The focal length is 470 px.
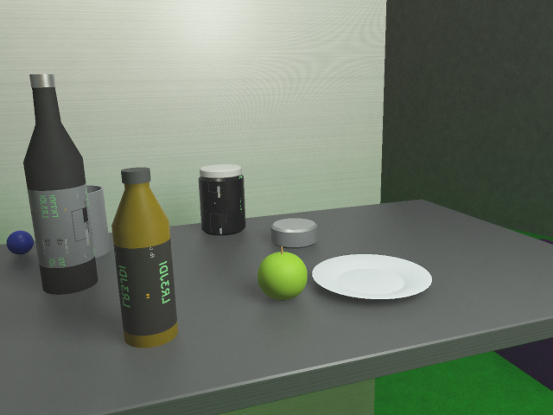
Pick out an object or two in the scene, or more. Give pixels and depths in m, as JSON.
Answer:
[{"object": "can", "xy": [294, 233], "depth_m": 0.821}, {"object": "plate", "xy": [371, 277], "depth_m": 0.689}, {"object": "bottle", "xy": [143, 264], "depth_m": 0.497}, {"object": "ball", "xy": [20, 242], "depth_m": 0.817}]

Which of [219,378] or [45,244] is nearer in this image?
[219,378]

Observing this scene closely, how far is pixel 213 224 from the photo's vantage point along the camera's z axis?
2.981ft

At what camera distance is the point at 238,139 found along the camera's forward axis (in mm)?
1221

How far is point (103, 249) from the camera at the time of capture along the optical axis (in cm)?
82.3

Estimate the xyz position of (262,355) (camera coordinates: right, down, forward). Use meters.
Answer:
(-0.015, 0.157, 0.499)

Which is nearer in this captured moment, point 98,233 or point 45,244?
point 45,244

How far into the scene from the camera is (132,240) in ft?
1.607

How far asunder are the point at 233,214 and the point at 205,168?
108 mm

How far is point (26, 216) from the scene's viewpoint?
110.3cm

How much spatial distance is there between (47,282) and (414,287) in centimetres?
51.1

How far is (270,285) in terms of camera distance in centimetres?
60.3

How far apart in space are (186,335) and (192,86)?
2.502 ft

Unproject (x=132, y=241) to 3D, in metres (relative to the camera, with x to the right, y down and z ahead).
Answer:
(-0.150, 0.036, 0.490)

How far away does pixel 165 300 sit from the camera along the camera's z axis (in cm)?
52.0

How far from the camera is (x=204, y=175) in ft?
2.947

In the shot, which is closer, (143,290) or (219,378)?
(219,378)

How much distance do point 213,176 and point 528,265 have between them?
554mm
